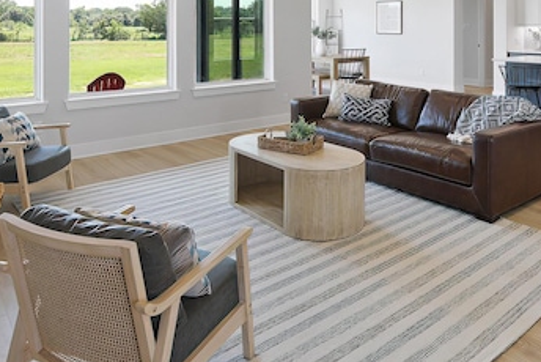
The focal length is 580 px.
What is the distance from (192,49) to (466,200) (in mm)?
4091

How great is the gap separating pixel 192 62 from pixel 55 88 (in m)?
1.62

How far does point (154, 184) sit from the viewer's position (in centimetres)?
525

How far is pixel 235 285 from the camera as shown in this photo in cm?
229

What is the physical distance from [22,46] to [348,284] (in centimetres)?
450

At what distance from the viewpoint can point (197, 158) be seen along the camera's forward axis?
6273 millimetres

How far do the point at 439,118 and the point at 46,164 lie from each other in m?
3.23

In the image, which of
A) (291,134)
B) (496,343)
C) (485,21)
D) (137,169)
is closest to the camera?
(496,343)

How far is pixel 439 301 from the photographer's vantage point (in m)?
2.91

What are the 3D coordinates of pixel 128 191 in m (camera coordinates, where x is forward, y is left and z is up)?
(5.06, 1.19, -0.08)

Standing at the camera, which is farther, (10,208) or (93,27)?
(93,27)

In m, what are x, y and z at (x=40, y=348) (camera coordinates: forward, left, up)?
(2.06, 0.77, -0.56)

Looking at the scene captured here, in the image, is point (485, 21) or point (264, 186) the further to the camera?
point (485, 21)

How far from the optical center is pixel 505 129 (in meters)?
4.08

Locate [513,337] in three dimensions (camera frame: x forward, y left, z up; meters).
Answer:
(2.54, -1.09, -0.70)

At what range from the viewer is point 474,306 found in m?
2.84

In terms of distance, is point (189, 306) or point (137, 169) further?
point (137, 169)

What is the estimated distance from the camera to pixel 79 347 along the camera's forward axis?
192 centimetres

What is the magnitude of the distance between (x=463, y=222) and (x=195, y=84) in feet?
13.7

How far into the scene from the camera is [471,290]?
3017 mm

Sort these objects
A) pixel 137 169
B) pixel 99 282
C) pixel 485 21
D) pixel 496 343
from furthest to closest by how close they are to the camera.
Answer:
1. pixel 485 21
2. pixel 137 169
3. pixel 496 343
4. pixel 99 282

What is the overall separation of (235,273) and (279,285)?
2.99 ft

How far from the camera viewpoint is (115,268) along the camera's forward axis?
172cm
